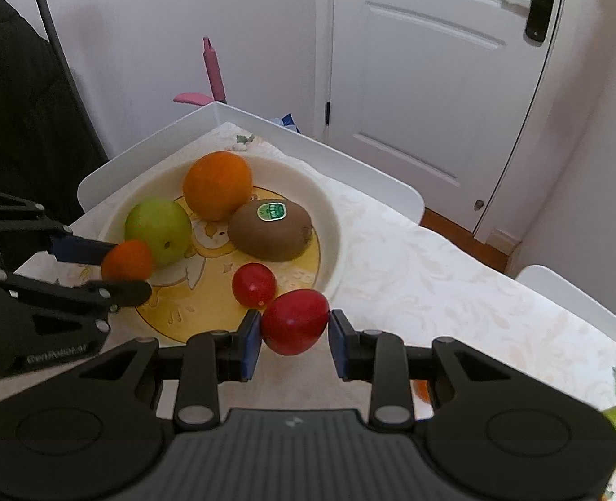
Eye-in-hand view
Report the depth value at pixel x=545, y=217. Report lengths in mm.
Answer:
Close to 894mm.
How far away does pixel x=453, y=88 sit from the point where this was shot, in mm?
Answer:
The camera is 938mm from pixel x=453, y=88.
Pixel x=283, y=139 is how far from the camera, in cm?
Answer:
I'd say 33.5cm.
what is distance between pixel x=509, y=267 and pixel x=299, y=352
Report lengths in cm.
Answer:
The distance is about 126.5cm.
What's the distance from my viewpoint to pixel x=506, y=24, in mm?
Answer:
Roughly 672mm.
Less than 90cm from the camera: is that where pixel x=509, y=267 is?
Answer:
no
